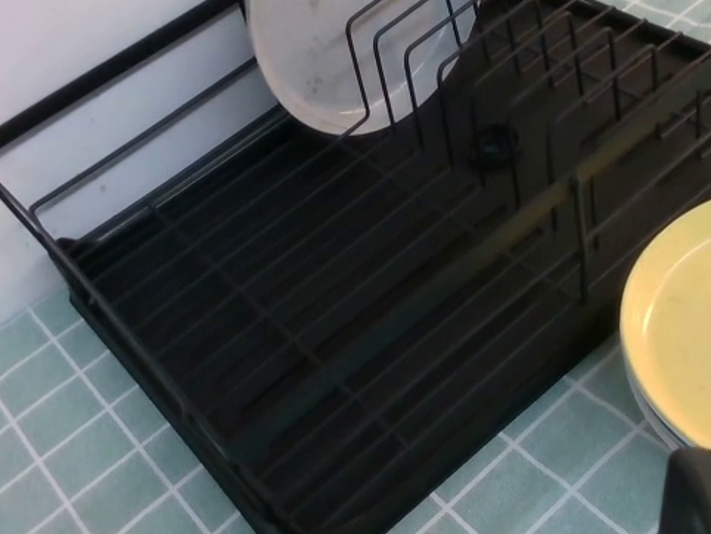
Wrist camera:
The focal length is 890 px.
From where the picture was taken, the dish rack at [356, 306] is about 22.2 inches away.
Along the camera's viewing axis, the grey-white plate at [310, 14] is 23.1 inches out.
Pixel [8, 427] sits 23.1 inches from the camera.
